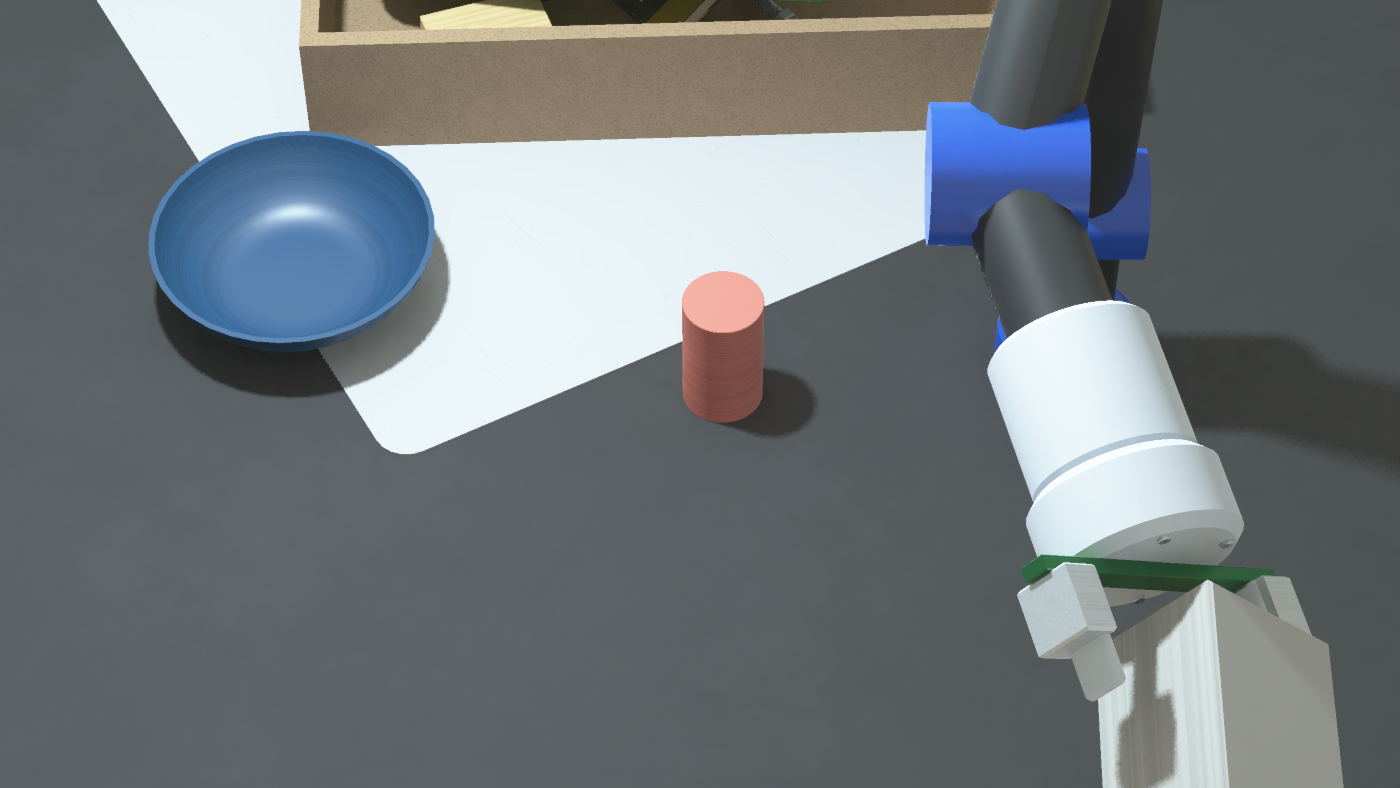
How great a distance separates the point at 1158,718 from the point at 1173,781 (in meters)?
0.028

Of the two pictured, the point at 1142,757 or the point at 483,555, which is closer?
the point at 1142,757

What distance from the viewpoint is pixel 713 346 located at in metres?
1.649

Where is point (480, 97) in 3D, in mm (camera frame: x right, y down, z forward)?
(-114, -154, 1787)

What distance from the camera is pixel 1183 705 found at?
1.156m

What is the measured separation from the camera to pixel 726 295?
1.655 metres

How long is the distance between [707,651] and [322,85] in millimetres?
383

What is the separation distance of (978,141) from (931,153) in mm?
18

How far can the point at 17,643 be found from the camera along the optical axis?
1609 mm

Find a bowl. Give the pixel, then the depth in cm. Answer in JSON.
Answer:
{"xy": [292, 240], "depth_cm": 176.4}

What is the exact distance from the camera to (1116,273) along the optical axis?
165.2 cm

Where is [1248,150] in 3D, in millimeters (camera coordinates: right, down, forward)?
(289, -128, 1810)

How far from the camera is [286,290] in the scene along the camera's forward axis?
1.742 meters

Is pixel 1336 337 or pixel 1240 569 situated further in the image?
pixel 1336 337

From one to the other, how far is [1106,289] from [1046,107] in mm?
70

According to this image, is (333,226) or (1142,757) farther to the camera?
(333,226)

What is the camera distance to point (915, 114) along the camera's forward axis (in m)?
1.809

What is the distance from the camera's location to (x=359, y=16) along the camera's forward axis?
187.0cm
